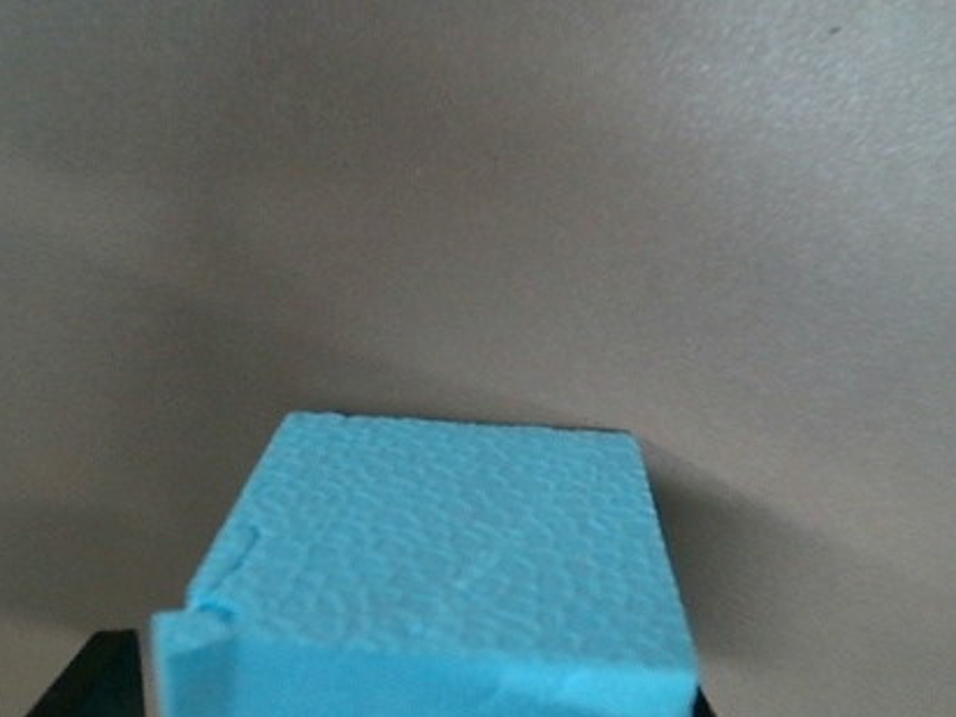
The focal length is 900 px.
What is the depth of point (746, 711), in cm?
16.0
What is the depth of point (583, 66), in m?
0.13
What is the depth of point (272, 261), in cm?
14.1
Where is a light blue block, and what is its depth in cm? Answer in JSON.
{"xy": [439, 620], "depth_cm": 9.9}
